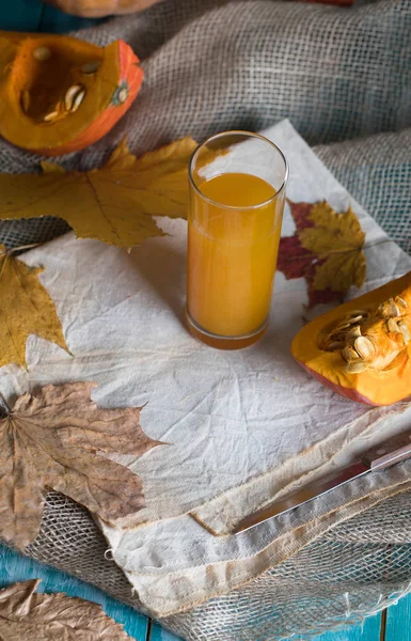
[request] If you measured the glass of orange juice at pixel (233,236) with a tape, what would you get along its longest side?
[reply] 13.2 cm
[request] width of the dried maple leaf at pixel (323,251)?
[reply] 6.7 cm
[request] Would you mind estimating how wide the glass of orange juice at pixel (233,236) is?
[reply] 5.5 cm
